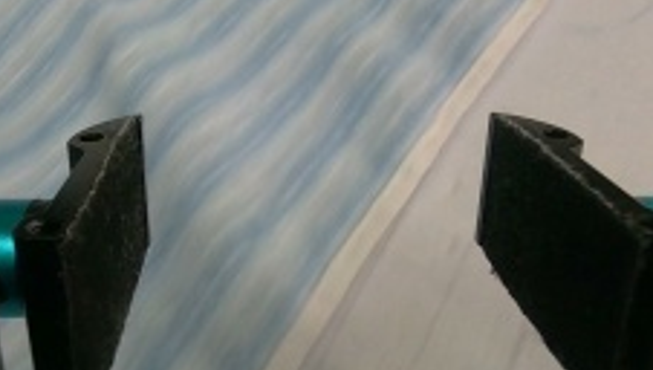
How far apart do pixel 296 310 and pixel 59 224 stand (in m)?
0.098

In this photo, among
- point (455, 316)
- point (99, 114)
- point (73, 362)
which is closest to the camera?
point (73, 362)

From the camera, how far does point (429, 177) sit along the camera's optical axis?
184mm

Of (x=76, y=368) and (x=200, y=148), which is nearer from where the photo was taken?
(x=76, y=368)

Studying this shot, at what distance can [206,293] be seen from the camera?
0.160 meters

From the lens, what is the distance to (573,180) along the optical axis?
0.262ft

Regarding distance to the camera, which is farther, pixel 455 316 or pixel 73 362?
pixel 455 316

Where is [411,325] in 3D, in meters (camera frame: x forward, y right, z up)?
(0.161, 0.020, -0.034)

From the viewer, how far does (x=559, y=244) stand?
0.269 ft

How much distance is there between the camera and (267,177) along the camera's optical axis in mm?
179

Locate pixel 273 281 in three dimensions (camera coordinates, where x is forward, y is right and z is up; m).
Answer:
(0.163, -0.014, -0.025)

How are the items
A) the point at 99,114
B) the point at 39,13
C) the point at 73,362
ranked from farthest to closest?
the point at 39,13
the point at 99,114
the point at 73,362

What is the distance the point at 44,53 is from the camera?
0.197 m

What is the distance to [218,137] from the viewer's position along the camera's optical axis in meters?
0.185

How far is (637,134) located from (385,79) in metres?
0.076

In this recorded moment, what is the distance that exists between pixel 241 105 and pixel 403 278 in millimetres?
71

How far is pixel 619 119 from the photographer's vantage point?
20.1 centimetres

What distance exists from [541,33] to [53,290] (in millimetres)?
193

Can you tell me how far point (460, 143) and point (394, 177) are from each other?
0.080 ft

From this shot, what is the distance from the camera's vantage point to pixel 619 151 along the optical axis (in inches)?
7.66

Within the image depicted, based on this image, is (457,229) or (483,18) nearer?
(457,229)

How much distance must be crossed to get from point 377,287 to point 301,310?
0.80 inches

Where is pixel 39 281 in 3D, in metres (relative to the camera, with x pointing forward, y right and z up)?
(0.067, -0.032, -0.011)
